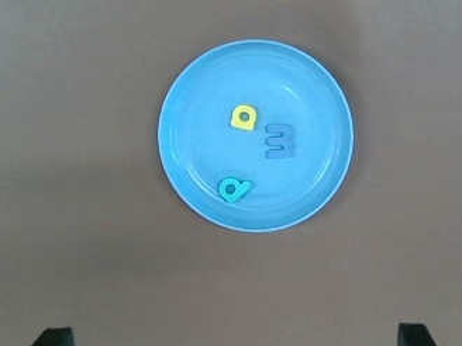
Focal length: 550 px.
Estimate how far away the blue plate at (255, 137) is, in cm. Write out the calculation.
Real span ~ 19.8 cm
Edge pixels: (158, 135), (352, 135)
Apparent span = 352 - 158 = 194 px
Distance = focal length * real span / apparent span = 550 * 19.8 / 194 = 56.1 cm
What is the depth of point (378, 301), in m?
0.598
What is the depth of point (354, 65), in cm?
56.6
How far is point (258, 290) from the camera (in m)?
0.600
